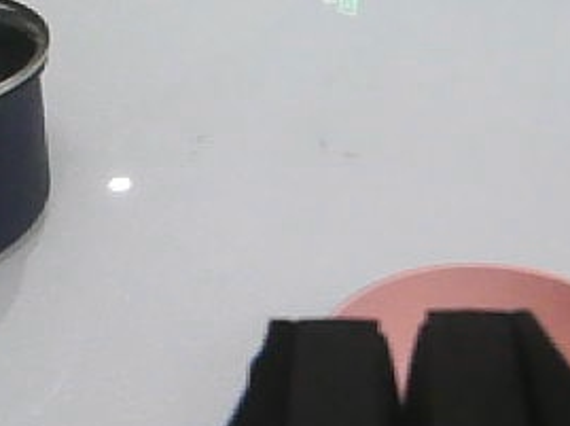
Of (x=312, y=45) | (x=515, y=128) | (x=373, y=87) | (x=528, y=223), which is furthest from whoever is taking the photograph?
(x=312, y=45)

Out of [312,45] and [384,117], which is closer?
[384,117]

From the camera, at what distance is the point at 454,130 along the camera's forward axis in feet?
2.107

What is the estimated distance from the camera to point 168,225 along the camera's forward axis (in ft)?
1.808

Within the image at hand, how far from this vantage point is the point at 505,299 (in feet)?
1.363

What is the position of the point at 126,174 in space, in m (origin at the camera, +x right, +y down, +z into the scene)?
(-0.088, -0.022, 0.595)

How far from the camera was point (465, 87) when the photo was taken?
693 mm

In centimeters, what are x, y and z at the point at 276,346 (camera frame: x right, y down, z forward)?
(-0.1, 1.3, 10.7)

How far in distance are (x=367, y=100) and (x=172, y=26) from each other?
18.7 centimetres

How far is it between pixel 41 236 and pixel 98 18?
0.983 feet

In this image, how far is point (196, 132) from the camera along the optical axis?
0.637 m

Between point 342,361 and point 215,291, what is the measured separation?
0.402 meters

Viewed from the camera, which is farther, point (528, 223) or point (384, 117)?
point (384, 117)

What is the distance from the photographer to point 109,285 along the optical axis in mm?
507

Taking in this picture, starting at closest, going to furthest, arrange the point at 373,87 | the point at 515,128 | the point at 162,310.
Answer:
the point at 162,310 → the point at 515,128 → the point at 373,87

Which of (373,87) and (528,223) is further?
(373,87)

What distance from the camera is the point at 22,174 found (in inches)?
20.59

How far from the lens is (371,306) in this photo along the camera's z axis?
1.315ft

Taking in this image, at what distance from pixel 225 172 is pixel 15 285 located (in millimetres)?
138

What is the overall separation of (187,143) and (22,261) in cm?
13.9

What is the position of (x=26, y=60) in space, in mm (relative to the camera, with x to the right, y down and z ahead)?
(-123, -73, 507)

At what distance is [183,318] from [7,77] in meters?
0.138

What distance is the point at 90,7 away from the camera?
0.817 m
